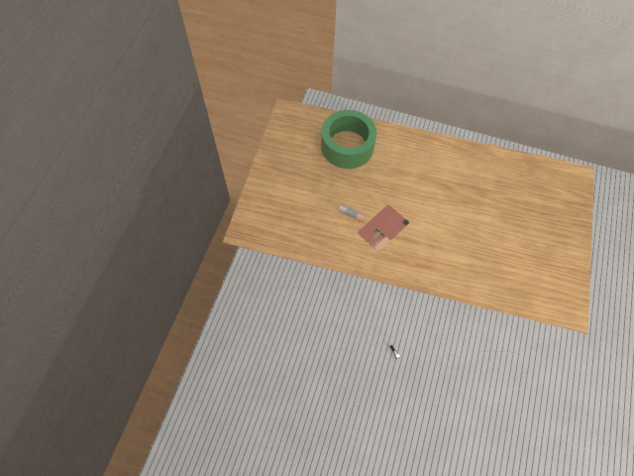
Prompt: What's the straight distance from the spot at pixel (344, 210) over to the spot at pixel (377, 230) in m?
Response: 0.07

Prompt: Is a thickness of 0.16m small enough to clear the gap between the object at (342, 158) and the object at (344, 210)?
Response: no

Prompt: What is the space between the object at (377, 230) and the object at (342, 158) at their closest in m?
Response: 0.10

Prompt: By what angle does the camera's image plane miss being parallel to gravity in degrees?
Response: 64

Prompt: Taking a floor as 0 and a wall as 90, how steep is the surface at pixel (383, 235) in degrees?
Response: 0

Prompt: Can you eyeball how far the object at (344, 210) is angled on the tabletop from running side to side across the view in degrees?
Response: 26

